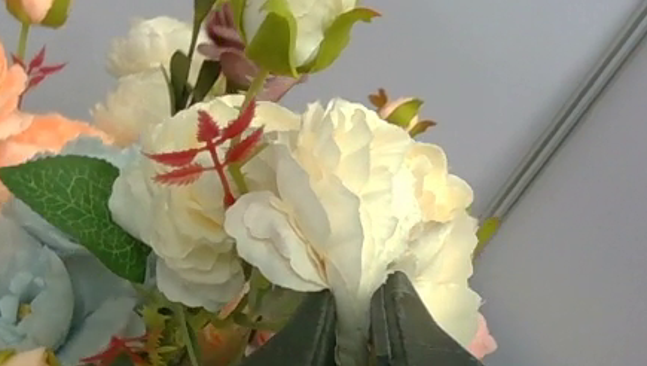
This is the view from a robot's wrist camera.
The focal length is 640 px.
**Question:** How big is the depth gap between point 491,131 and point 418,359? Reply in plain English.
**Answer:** With point 418,359 set to zero depth, point 491,131 sits at 898 millimetres.

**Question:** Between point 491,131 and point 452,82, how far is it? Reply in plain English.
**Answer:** The straight-line distance between point 452,82 and point 491,131 is 143 millimetres.

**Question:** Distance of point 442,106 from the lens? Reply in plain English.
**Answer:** Relative to the camera, point 442,106 sits at a depth of 912 millimetres.

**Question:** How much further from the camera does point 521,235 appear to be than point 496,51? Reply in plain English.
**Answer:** From the viewpoint, point 521,235 is farther than point 496,51 by approximately 199 millimetres.

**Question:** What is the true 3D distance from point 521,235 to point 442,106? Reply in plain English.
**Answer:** As the crow flies, point 521,235 to point 442,106 is 310 millimetres.

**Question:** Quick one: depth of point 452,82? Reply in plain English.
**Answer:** From the lens, point 452,82 is about 889 millimetres away.

